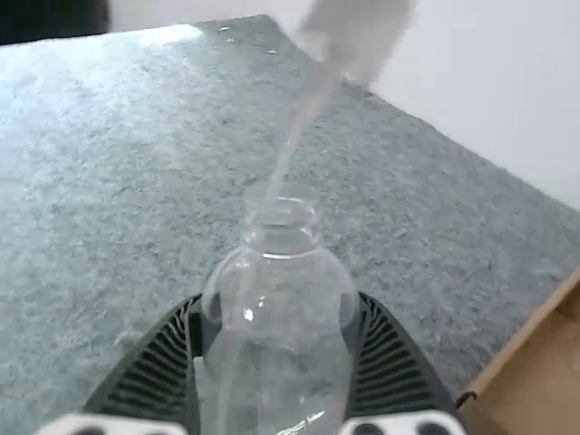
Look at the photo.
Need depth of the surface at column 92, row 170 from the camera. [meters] From the viewpoint of this photo, the surface at column 92, row 170 is 0.351 m away.
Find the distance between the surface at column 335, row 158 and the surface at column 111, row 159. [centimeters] Straight-line distance, the surface at column 335, row 158 to the surface at column 111, row 159: 21.0 cm.
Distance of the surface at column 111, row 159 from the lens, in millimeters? The range from the camera to the surface at column 111, row 159 is 364 mm.
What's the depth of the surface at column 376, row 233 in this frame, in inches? The range from the camera to the surface at column 376, row 233 is 13.6 in.
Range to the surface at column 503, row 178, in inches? The z-distance from the camera to the surface at column 503, row 178 is 16.8 in.
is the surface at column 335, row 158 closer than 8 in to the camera no
